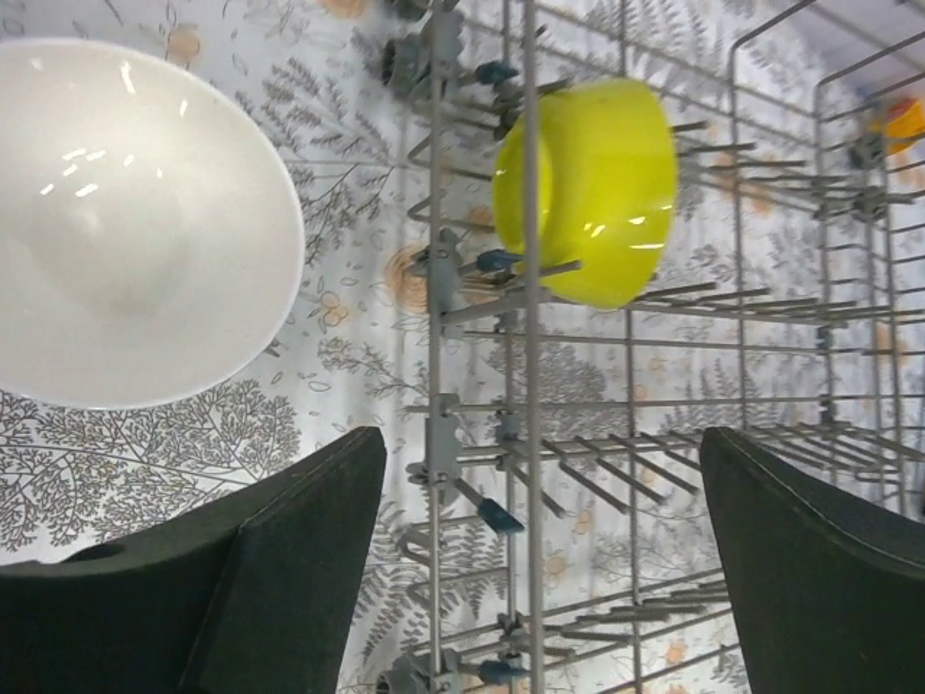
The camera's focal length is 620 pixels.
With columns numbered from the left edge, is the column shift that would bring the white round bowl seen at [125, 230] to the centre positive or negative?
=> positive
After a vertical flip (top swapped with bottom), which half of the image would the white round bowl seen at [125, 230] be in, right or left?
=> left
